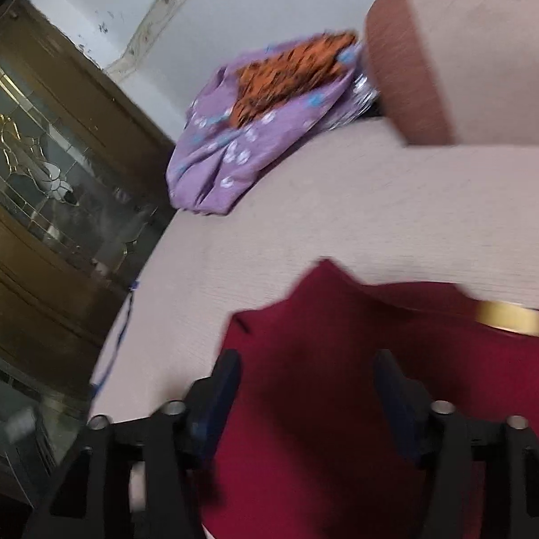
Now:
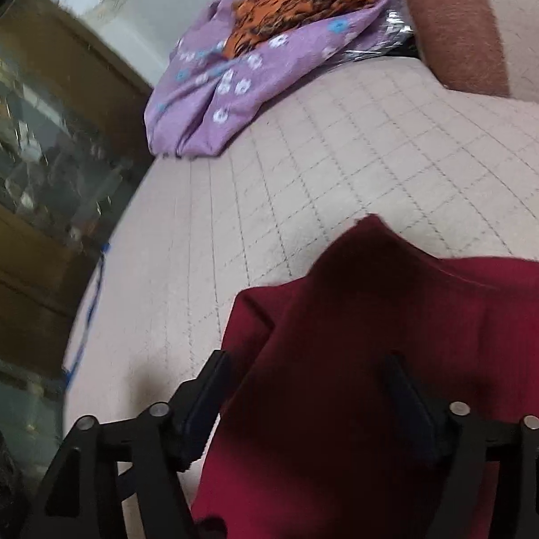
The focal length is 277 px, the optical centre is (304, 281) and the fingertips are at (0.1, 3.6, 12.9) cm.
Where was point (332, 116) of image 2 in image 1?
[311, 180]
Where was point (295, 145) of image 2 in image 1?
[284, 204]
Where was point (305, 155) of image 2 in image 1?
[290, 213]
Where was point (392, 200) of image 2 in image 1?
[352, 245]
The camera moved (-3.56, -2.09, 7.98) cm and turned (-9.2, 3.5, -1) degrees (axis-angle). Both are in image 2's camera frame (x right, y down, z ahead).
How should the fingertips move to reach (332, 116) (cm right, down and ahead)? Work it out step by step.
In image 1: (311, 180)
Lens distortion: too large to triangulate
Depth by eye ≈ 24.2 cm
Right of the camera ≈ 2.8 cm
Down from the camera ≈ -16.6 cm
From the fingertips = (right, down, depth) − fingertips = (2.8, -16.6, 24.2) − (0.1, 3.6, 12.9) = (2.7, -20.2, 11.3) cm
If I closed now, would that point be between the fingertips? no
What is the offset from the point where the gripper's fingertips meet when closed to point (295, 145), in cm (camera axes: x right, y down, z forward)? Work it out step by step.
In image 1: (284, 204)
Lens distortion: large, but it mostly cancels out here
Corrected for the turn = (284, 204) rotated by (9.2, -3.5, 1) degrees = (267, 152)
Disparity in x = 267 − 295 = -28 px
Pixels from centre = 267 − 304 = -37 px
Depth = (focal length × move right − pixels from centre × move ahead) ÷ disparity = (277 × (-3.56) − (-37) × 7.98) ÷ (-28) = (-986.12 − (-295.26)) ÷ (-28) = -690.86 ÷ (-28) = 24.7 cm
Right of the camera ≈ -0.8 cm
Down from the camera ≈ -13.3 cm
From the fingertips = (right, down, depth) − fingertips = (-0.8, -13.3, 24.7) − (0.1, 3.6, 12.9) = (-0.9, -16.9, 11.8) cm
If I closed now, would that point be between the fingertips? no
